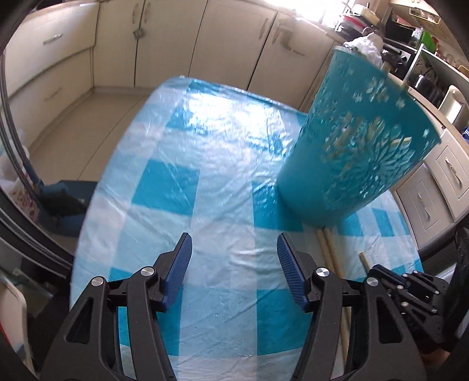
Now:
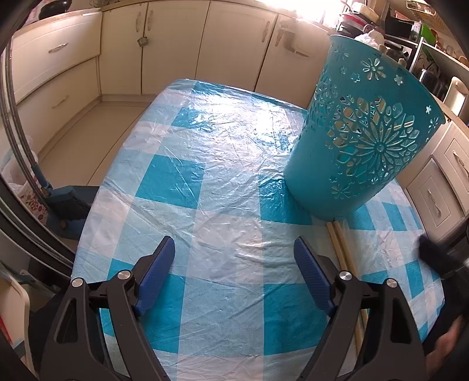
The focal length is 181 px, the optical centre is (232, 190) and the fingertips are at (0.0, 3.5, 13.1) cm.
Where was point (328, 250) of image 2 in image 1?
[317, 255]
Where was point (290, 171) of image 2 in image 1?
[283, 178]
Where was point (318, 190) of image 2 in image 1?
[311, 199]
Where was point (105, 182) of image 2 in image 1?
[100, 188]
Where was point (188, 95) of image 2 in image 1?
[183, 94]
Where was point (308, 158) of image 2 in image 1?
[302, 168]
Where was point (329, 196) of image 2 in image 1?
[321, 206]
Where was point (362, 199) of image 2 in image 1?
[353, 208]
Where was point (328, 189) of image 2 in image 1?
[320, 199]
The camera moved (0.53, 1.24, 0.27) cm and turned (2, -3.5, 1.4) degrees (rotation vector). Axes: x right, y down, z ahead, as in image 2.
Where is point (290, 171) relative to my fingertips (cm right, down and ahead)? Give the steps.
Match in image 1: (283, 178)
Lens distortion: small
Corrected for the turn = (283, 178) rotated by (-2, 3.5, -1.4) degrees = (295, 183)
Shift in y = 183 − 171 = 12 px
Pixels from centre = 183 − 190 = -7 px
Depth = (focal length × move down − pixels from centre × move ahead) ÷ shift = (181 × 1.24 − (-7) × 0.27) ÷ 12 = (224.44 − (-1.89)) ÷ 12 = 226.33 ÷ 12 = 18.9 cm
Right of the camera ≈ 6.2 cm
Down from the camera ≈ -2.0 cm
Offset = (right, down, depth) − fingertips = (6.2, -2.0, 18.9) − (0.0, 3.5, 13.1) = (6.2, -5.5, 5.8) cm
Would the fingertips close on that exact spot? no
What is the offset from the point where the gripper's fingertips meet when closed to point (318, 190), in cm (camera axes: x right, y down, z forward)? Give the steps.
Match in image 1: (311, 199)
Lens distortion: small
Corrected for the turn = (311, 199) rotated by (-2, 3.5, -1.4) degrees = (325, 204)
Shift in y = 204 − 190 = 14 px
Pixels from centre = 204 − 190 = 14 px
Depth = (focal length × move down − pixels from centre × move ahead) ÷ shift = (181 × 1.24 − 14 × 0.27) ÷ 14 = (224.44 − 3.78) ÷ 14 = 220.66 ÷ 14 = 15.8 cm
Right of the camera ≈ 8.2 cm
Down from the camera ≈ 0.0 cm
Offset = (right, down, depth) − fingertips = (8.2, 0.0, 15.8) − (0.0, 3.5, 13.1) = (8.2, -3.5, 2.7) cm
Would the fingertips close on that exact spot? no
